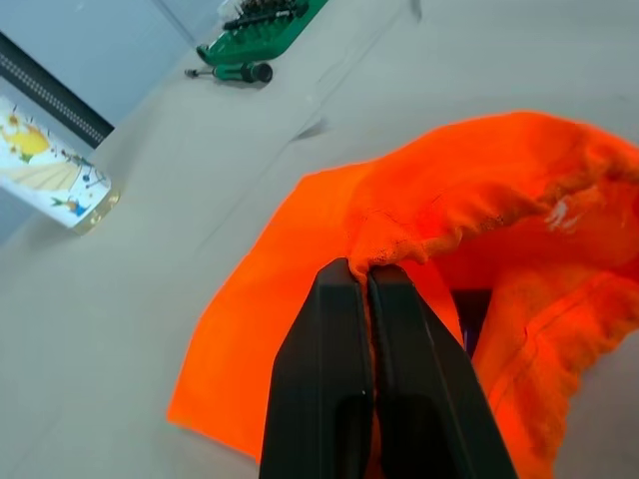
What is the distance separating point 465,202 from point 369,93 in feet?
0.666

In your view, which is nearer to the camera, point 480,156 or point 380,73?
point 480,156

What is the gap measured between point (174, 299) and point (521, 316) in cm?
20.5

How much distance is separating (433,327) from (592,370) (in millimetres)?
72

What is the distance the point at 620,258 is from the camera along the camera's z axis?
101mm

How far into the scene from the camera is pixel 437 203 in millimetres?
89

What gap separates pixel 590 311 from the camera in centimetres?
10.4

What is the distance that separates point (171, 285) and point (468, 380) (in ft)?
0.764

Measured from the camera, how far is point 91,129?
0.677 m

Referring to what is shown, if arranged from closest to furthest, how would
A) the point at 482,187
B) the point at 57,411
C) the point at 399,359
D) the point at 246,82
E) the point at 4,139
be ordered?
the point at 399,359 < the point at 482,187 < the point at 57,411 < the point at 4,139 < the point at 246,82

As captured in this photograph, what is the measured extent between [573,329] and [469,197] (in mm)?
52

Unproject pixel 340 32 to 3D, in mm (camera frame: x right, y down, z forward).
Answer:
(18, -184, 346)

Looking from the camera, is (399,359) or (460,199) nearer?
(399,359)

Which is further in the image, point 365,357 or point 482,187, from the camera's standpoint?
point 482,187

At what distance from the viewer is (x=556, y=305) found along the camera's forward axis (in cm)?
10.6

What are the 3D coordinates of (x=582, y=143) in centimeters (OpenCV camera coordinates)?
(5.6, -2.1, 8.3)

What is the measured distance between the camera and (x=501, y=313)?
0.352 ft

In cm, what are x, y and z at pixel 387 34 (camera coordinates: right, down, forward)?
(5.2, -15.8, 30.0)

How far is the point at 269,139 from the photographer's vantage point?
11.92 inches

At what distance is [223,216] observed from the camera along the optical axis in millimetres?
275

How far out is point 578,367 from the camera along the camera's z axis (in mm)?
101

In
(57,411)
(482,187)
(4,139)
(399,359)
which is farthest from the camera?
(4,139)

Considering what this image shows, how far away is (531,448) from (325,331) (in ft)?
0.211
